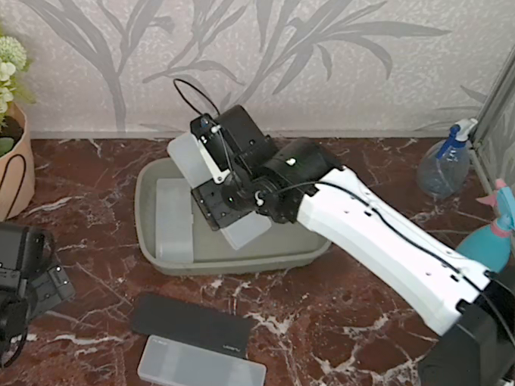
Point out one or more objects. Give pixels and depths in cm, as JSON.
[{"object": "translucent white pencil case", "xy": [173, 219], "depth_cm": 106.6}, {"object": "clear blue spray bottle", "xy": [443, 172], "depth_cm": 114.9}]
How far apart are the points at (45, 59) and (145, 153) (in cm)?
28.3
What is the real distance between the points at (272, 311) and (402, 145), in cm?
51.4
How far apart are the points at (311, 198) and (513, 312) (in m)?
0.207
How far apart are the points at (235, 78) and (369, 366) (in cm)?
61.5
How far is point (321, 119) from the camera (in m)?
1.255
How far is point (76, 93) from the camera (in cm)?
119.3
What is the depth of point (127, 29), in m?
1.076
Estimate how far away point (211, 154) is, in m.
0.661
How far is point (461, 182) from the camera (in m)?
1.117
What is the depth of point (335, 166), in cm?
58.1
